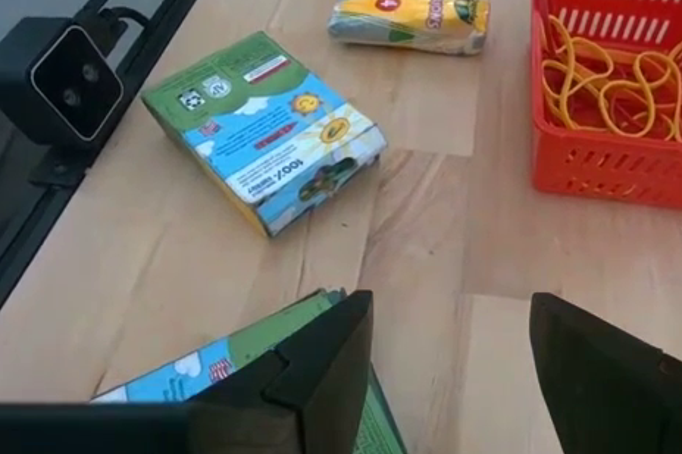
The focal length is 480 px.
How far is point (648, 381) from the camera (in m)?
0.065
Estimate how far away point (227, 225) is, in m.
0.229
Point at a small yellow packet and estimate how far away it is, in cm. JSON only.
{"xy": [428, 24], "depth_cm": 28.0}
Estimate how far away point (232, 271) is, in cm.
21.7
